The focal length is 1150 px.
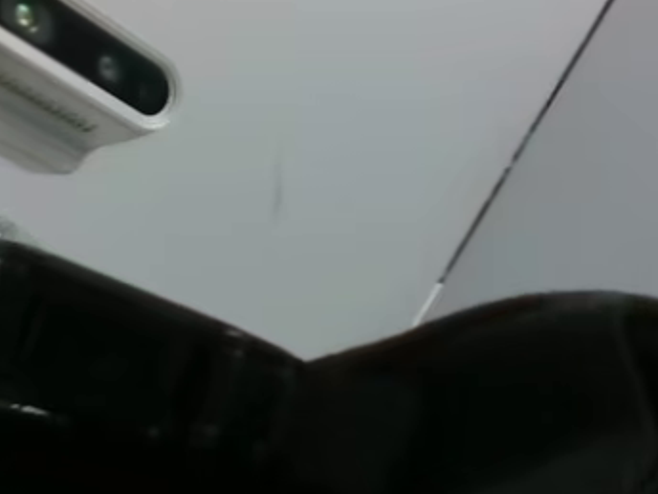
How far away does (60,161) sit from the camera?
0.319m

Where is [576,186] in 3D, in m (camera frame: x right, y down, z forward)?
(0.188, -0.045, 0.884)

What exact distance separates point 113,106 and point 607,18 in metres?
0.765

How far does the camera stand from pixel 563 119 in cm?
94.1

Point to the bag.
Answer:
(494, 485)

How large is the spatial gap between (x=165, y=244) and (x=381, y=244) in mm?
181

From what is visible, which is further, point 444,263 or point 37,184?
point 444,263

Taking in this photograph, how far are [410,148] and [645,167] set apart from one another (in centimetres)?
17.4

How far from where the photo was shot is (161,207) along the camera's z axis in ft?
2.578

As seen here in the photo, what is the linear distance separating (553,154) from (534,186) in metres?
0.032

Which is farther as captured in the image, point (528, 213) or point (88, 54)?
point (528, 213)

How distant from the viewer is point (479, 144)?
930 mm

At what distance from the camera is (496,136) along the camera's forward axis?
0.939 meters

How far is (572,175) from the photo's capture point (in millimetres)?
895

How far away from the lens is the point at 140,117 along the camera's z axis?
0.299m

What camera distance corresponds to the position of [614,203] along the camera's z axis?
0.848 meters

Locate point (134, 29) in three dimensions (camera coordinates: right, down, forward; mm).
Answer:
(-127, -142, 766)
